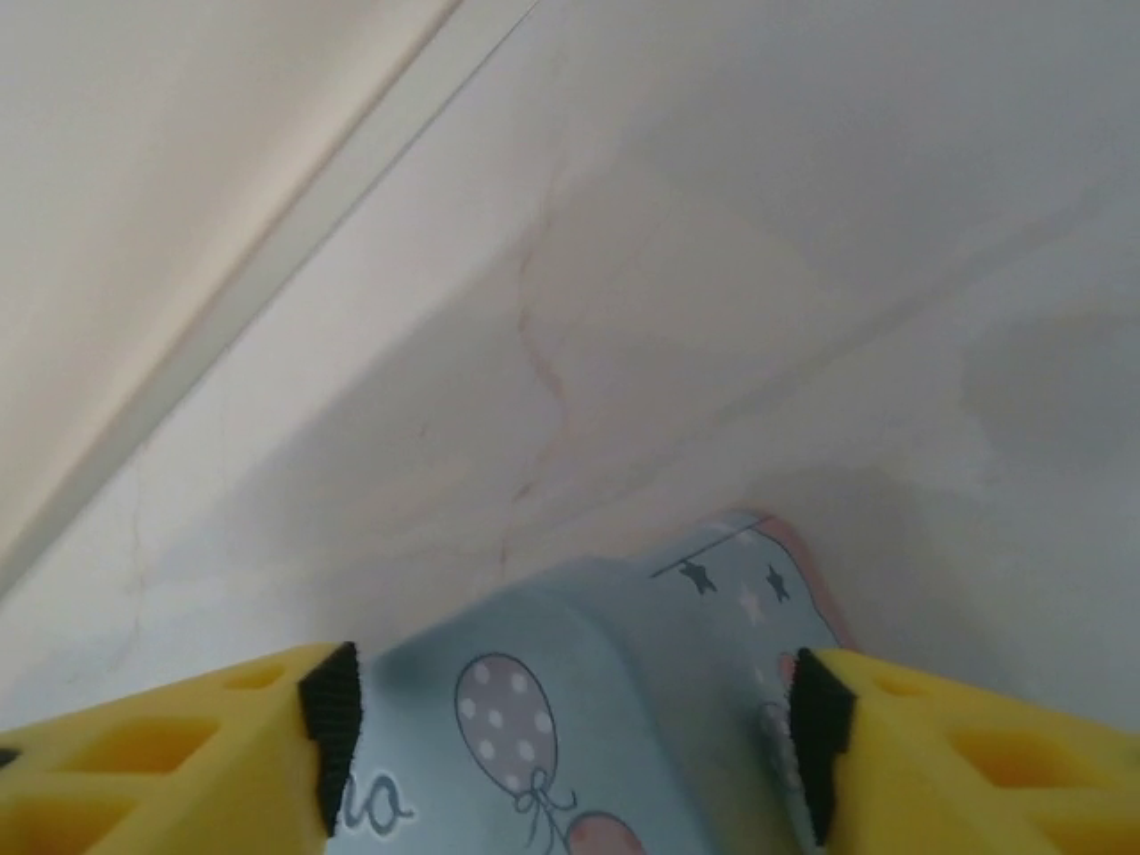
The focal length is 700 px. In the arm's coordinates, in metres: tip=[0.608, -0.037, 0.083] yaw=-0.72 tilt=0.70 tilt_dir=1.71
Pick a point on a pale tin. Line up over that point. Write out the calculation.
Pale tin: at (606, 668)
Going straight down, the gripper lands at: (576, 677)
Gap right in the image ~ 0.010 m
Gap up in the image ~ 0.006 m
Image right, in the arm's axes = (cos(yaw), sin(yaw)) = (cos(-0.72), sin(-0.72)) = (0.752, -0.659)
Image up, in the arm's axes = (-sin(yaw), cos(yaw)) = (0.659, 0.752)
Move = gap right * image right + gap up * image up = 0.010 * (0.752, -0.659) + 0.006 * (0.659, 0.752) = (0.011, -0.002) m
Target = tip + move = (0.608, -0.037) + (0.011, -0.002) = (0.619, -0.039) m
Distance to move = sqrt(0.011**2 + (-0.002)**2) = 0.011 m
Lined up already (within 0.02 m)? 0.011 < 0.02, so yes
